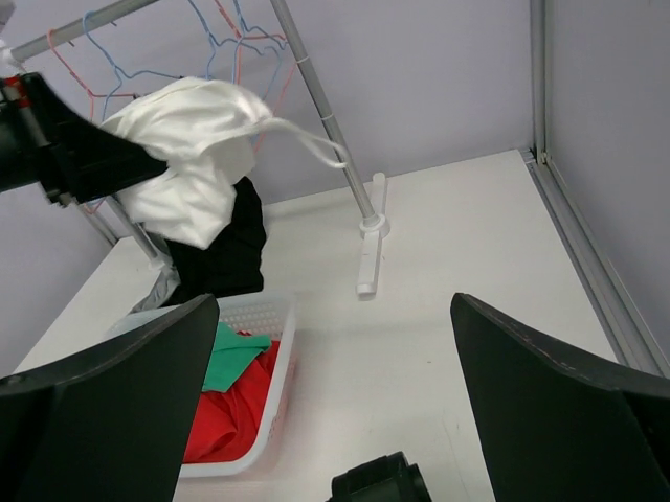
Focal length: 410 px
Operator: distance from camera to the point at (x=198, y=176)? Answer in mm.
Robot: It's 360 mm away.
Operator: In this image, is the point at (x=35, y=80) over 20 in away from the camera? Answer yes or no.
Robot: no
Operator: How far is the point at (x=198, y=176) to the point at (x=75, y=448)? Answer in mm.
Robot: Looks like 317 mm.
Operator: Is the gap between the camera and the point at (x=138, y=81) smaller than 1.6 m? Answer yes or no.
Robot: yes
